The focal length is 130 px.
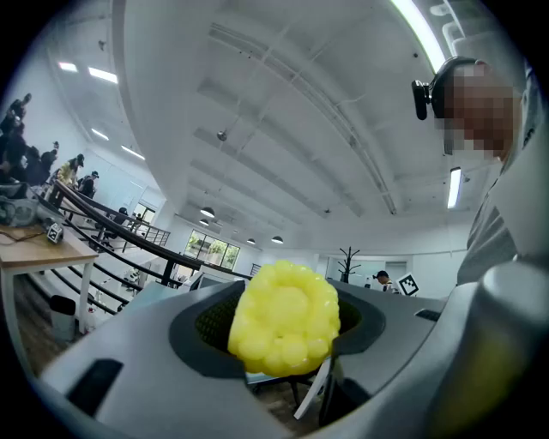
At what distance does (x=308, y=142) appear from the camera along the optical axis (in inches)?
96.06

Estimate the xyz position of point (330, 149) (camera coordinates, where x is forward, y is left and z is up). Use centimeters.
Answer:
(240.9, -114.8, 145.1)

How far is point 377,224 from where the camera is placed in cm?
373.3

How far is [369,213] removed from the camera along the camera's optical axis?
13.101ft

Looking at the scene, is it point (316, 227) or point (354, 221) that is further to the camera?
point (316, 227)

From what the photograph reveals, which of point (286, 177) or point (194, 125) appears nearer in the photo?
point (194, 125)

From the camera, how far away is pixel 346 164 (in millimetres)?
2609

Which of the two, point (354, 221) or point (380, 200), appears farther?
point (354, 221)

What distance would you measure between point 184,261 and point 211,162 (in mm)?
3996

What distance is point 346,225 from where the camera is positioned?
4677 millimetres

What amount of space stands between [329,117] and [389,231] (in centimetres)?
376.2

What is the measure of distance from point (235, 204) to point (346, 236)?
4945 mm

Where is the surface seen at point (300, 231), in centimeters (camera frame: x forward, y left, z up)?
(636.3, -124.1, -61.0)

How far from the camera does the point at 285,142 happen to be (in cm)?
250.5

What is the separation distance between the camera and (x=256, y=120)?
2.15 metres

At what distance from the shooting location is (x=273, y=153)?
3025 mm

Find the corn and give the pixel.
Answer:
[286, 317]

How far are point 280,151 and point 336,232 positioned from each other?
12.358 ft
